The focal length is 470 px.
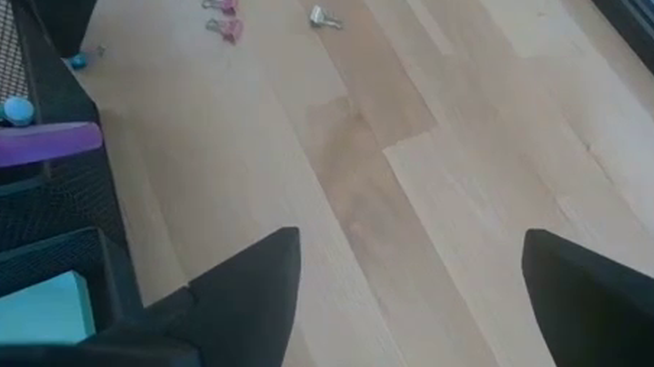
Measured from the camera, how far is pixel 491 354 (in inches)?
10.12

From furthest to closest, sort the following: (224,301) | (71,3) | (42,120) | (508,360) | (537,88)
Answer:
(537,88)
(71,3)
(508,360)
(42,120)
(224,301)

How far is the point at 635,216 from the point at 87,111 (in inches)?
13.52

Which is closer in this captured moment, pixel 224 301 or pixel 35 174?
pixel 224 301

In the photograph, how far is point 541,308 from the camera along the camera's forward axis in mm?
94

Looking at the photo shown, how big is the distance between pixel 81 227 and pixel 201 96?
122mm

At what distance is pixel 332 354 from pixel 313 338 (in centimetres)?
1.3

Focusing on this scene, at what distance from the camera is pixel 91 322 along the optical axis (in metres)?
0.252

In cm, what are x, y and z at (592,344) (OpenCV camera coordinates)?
(4.5, 2.7, 7.6)

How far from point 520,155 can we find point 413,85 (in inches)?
3.49

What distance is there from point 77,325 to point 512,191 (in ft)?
0.846

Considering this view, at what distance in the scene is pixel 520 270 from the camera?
0.913 ft

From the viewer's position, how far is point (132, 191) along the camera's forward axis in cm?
29.1

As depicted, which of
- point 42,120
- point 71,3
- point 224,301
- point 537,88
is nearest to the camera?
point 224,301

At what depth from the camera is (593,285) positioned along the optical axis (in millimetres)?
75

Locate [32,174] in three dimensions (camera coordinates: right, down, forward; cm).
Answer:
(-11.3, -0.4, 19.5)

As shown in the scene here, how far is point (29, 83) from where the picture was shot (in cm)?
19.9

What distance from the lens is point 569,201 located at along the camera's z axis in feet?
0.982

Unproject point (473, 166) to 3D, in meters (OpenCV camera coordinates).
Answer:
(0.098, -0.011, 0.307)

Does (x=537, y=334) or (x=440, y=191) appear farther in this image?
(x=440, y=191)

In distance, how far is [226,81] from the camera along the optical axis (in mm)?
327

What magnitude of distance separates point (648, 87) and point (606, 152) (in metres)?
0.080
